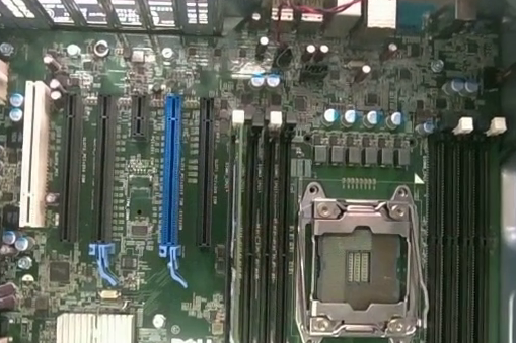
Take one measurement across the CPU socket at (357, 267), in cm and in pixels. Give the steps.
Real size ≈ 8.4 cm
Endpoints: (357, 335), (359, 200)
Size in the image = √((359 − 357)² + (335 − 200)²) = 135 px
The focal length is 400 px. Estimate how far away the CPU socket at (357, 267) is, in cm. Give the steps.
Depth = focal length × real size ÷ size in the image = 400 × 8.4 ÷ 135 = 24.9 cm
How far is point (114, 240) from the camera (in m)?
0.25
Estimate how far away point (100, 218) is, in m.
0.24
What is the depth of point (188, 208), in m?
0.25
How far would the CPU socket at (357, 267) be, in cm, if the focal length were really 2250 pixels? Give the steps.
Depth = focal length × real size ÷ size in the image = 2250 × 8.4 ÷ 135 = 140.0 cm
